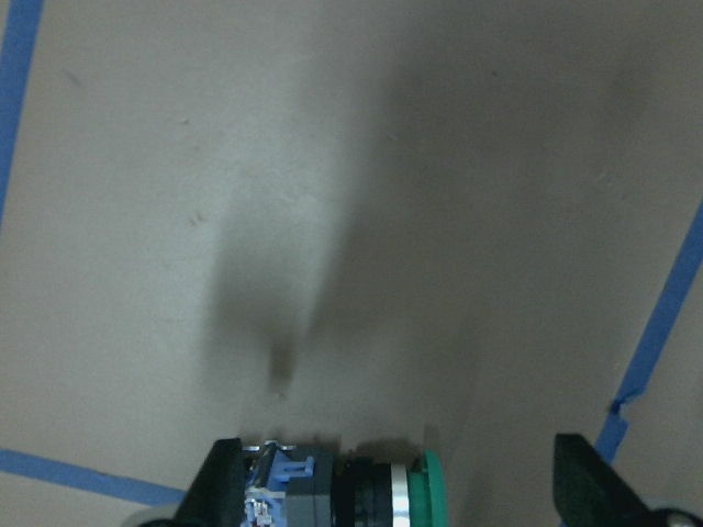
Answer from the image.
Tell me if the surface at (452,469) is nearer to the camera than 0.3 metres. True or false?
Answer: true
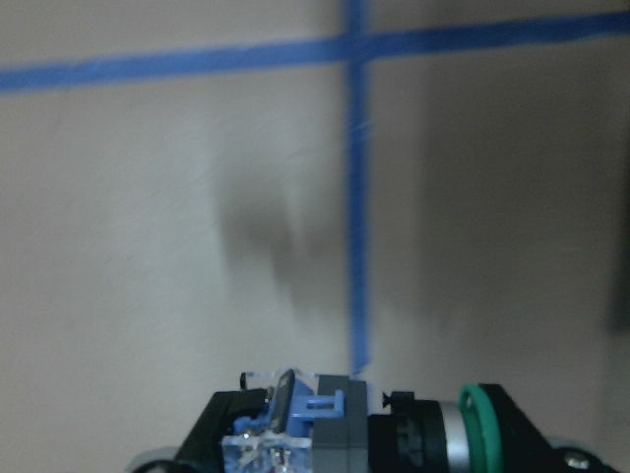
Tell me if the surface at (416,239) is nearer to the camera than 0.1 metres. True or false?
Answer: false
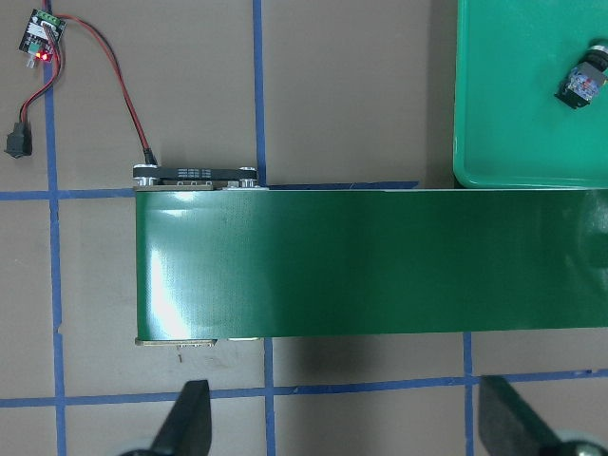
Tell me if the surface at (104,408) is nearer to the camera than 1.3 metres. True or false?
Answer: true
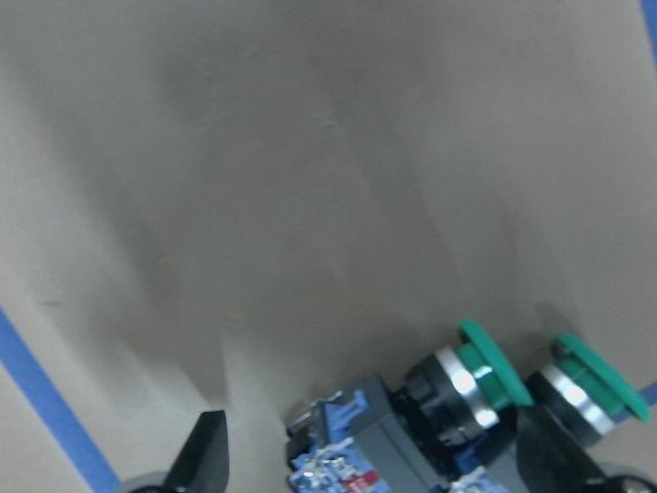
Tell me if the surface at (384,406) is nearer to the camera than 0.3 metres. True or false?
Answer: true
